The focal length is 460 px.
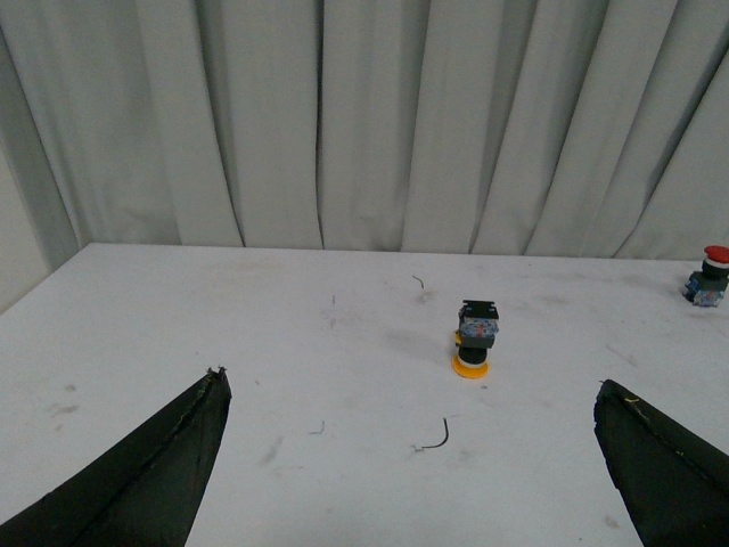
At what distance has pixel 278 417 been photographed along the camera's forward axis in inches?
16.54

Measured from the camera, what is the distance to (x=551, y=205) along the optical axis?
0.64m

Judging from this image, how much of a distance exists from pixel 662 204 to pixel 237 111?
23.49 inches

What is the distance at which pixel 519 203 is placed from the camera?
64.5 cm

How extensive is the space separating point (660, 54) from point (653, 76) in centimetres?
2.4

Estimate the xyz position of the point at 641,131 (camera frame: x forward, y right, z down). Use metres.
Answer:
(0.574, 0.353, -0.189)

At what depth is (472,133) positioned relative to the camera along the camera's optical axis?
575 millimetres

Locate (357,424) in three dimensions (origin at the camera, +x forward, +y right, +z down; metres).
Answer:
(0.416, -0.008, 0.132)

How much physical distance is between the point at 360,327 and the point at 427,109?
27.8cm

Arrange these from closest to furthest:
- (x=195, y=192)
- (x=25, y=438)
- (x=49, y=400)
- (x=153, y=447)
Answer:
(x=153, y=447) → (x=25, y=438) → (x=49, y=400) → (x=195, y=192)

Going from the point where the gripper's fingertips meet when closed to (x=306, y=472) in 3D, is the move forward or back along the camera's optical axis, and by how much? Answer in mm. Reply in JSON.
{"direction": "forward", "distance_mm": 270}

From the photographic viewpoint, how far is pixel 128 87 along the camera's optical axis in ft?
1.85

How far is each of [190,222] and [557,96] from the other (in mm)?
528

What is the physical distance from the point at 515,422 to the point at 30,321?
55.7 cm

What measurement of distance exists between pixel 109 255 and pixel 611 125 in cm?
71.4

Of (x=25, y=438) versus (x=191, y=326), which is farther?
(x=191, y=326)

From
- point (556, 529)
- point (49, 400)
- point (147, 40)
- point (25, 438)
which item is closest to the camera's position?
point (556, 529)

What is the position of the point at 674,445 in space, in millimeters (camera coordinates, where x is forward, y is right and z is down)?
(78, 53, 29)

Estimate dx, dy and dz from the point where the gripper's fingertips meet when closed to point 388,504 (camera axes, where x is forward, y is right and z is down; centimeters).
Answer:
(24.9, 0.9, 15.2)

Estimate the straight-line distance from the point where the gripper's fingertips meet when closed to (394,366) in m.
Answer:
0.39

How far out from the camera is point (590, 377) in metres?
0.48

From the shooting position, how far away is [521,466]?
0.38 m

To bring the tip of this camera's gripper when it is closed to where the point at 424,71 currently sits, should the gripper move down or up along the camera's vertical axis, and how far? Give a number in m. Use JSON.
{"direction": "up", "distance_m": 0.265}

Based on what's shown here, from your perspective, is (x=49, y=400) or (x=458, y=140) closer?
(x=49, y=400)

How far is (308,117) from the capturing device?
1.867 feet

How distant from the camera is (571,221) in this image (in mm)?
659

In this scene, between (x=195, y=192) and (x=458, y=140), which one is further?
(x=195, y=192)
